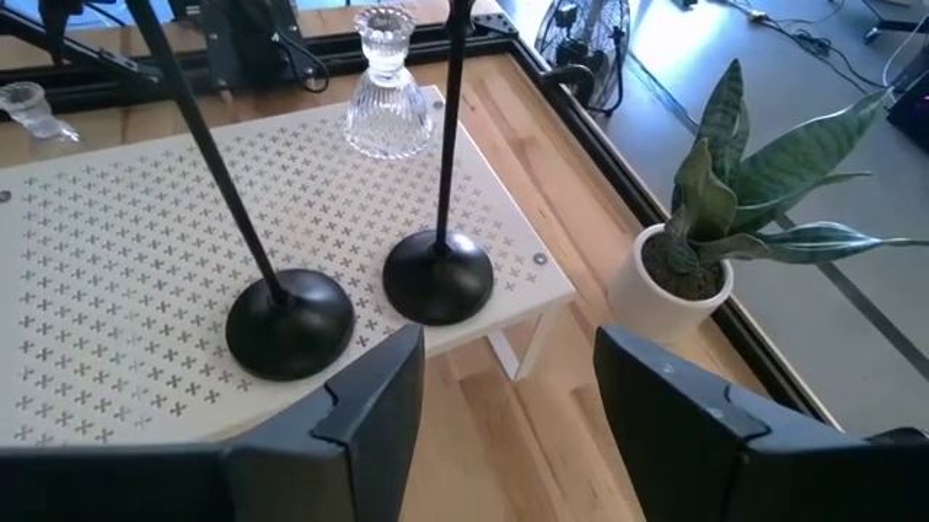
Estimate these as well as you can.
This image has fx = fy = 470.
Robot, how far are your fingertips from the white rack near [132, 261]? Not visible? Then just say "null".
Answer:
279 mm
